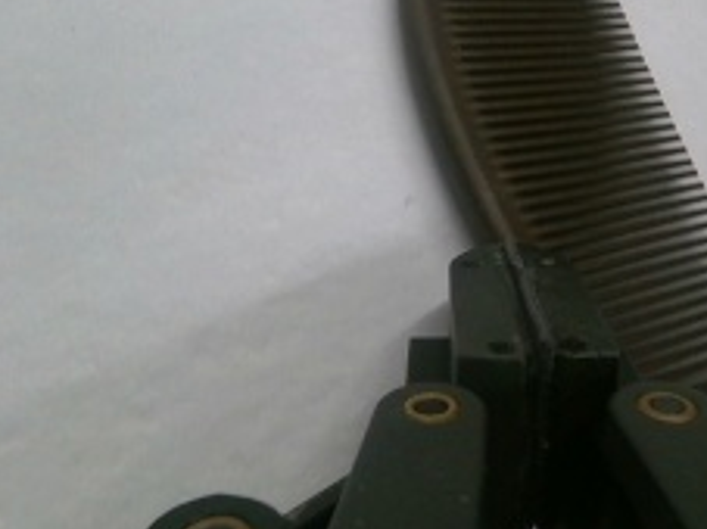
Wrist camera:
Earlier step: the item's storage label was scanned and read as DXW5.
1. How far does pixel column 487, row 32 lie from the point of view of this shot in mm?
approx. 116 millimeters
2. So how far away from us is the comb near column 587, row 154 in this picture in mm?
approx. 113 millimeters
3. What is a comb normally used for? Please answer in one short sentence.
A comb is normally used for untangling and arranging hair.
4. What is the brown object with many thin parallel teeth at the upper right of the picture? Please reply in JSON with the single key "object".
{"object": "comb"}
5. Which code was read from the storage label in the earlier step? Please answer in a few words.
The code was DXW5.
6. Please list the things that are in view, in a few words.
A comb, a black gripper and a white surface.
